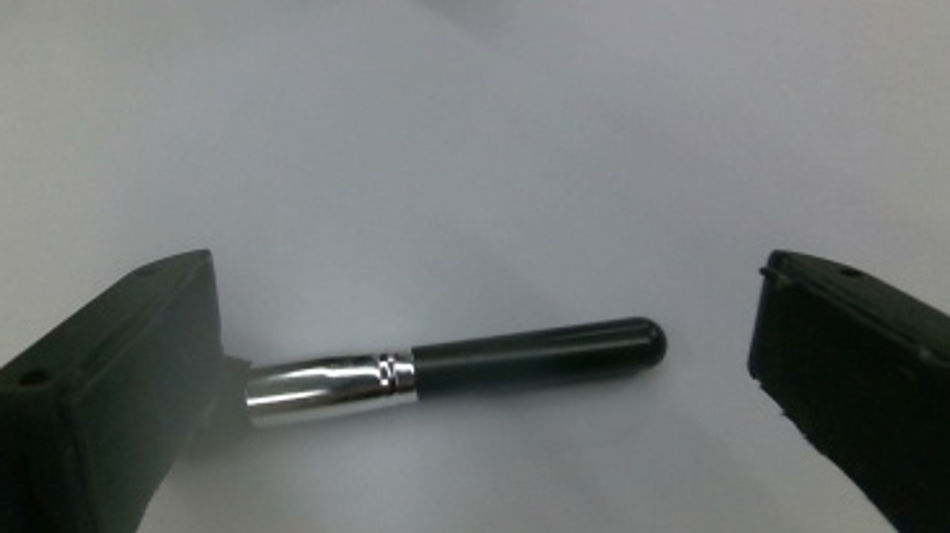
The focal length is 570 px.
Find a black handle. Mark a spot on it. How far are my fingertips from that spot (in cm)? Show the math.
Where the fingertips would meet: pixel (478, 276), depth: about 11.2 cm
Black handle: pixel (566, 354), depth: about 17.1 cm
Ahead = object depth - fingertip depth = 17.1 - 11.2 = 5.9 cm
Right of the fingertips: about 3.1 cm
Down from the fingertips: about 2.8 cm
Straight-line distance = sqrt(ahead^2 + right^2 + down^2) = sqrt(5.9^2 + 3.1^2 + 2.8^2) = 7.2 cm
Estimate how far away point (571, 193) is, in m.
0.215
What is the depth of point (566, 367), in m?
0.171
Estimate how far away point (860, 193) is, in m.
0.207
